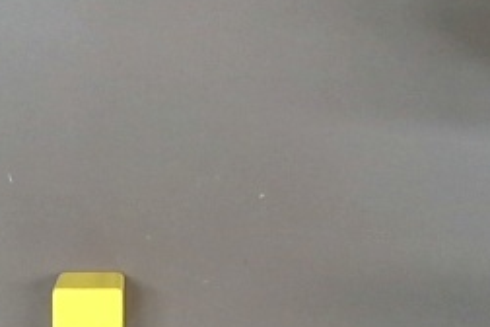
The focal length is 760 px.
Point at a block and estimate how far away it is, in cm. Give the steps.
Pixel: (88, 314)
Endpoints: (51, 314), (125, 314)
Apparent span = 125 - 51 = 74 px
Real span ~ 5.2 cm
Depth = focal length * real span / apparent span = 760 * 5.2 / 74 = 53.4 cm
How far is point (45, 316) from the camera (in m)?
0.587
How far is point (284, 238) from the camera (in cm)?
57.6
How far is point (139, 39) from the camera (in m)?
0.561
